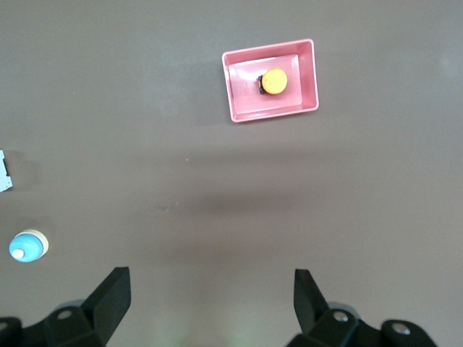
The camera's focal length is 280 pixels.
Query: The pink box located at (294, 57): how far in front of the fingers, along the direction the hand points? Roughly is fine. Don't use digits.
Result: three hundred sixty-four millimetres
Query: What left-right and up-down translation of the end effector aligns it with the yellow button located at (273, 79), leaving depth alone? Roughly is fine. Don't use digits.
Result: right by seventy-seven millimetres, up by one hundred seventy-six millimetres
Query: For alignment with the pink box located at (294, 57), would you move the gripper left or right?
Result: right
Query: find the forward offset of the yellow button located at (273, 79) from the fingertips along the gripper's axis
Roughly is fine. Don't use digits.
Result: two hundred ninety-four millimetres
